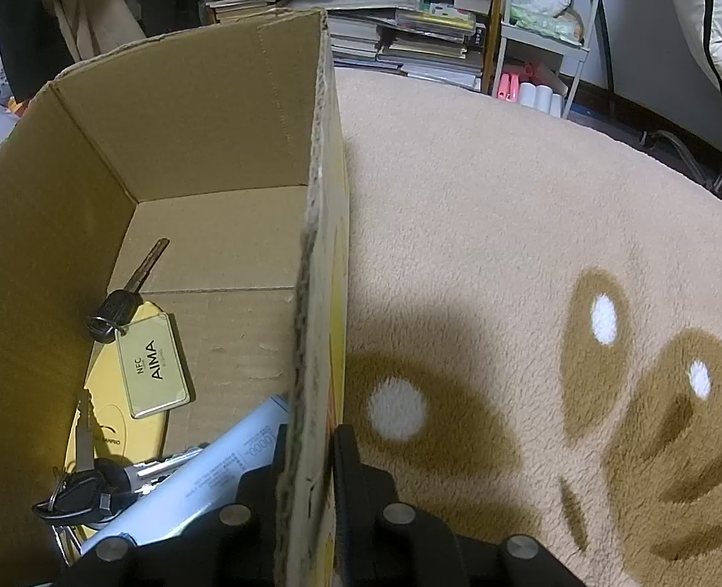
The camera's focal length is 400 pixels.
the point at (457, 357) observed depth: 178 mm
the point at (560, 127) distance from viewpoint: 281 mm
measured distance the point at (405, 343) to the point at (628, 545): 150 mm
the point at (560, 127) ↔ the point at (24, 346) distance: 383 mm
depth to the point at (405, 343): 182 mm
